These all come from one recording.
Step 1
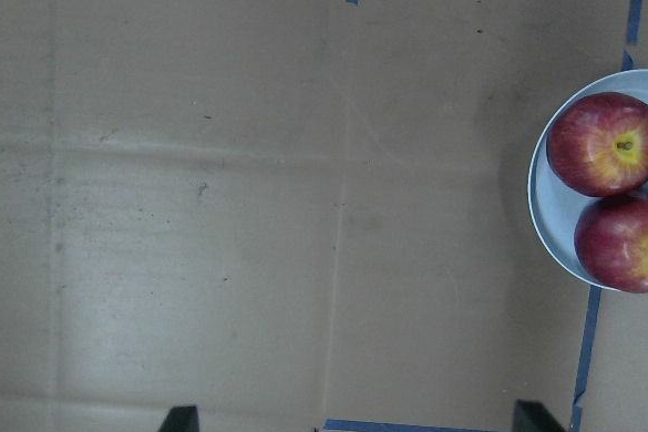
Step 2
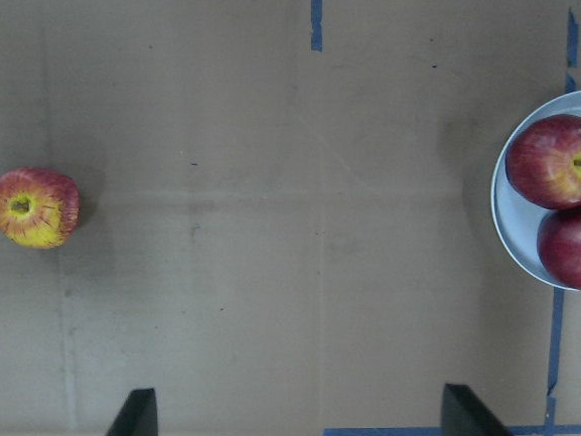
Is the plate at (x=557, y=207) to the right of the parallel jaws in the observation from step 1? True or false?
True.

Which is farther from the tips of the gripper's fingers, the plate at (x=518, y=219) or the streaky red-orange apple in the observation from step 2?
The plate.

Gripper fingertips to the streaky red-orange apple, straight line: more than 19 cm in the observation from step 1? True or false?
True.

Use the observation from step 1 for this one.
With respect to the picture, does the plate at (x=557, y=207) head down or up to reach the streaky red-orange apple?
Up.

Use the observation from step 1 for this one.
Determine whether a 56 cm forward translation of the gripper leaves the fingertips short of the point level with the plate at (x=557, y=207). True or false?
False.

